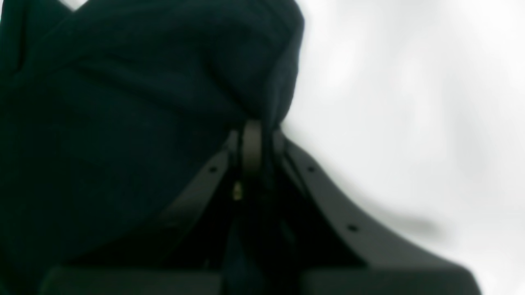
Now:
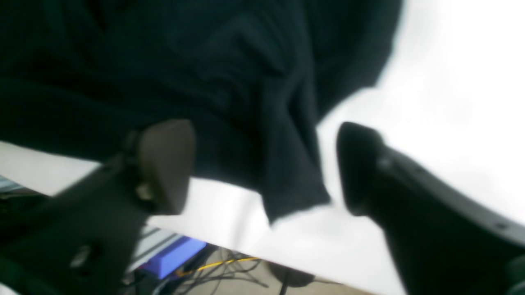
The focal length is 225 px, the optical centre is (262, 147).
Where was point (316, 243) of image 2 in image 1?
out of view
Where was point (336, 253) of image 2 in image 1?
out of view
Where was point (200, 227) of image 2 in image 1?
out of view
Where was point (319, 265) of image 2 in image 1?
out of view
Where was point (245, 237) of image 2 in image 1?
out of view
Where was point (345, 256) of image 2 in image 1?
out of view
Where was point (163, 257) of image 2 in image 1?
out of view
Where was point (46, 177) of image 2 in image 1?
out of view
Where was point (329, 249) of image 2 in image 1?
out of view
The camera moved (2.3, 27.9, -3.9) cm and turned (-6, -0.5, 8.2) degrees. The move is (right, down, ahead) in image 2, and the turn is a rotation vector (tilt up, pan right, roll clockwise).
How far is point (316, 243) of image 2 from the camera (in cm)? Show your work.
Same point in image 1: out of view, so can't triangulate
Depth ≈ 19.9 cm
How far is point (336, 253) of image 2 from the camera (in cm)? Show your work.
Same point in image 1: out of view, so can't triangulate
Depth ≈ 19.5 cm
